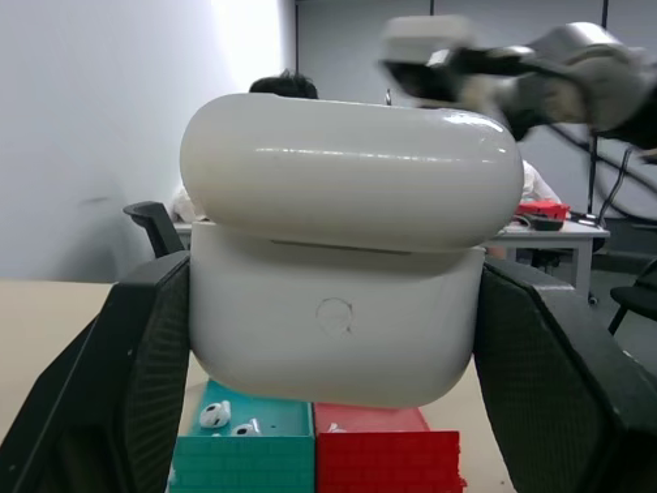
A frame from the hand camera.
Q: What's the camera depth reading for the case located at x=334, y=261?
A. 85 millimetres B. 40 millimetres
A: A
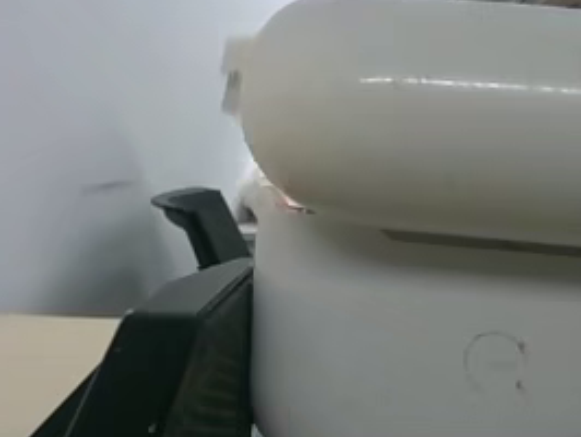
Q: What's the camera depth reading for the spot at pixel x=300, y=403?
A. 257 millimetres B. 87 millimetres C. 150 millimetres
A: B
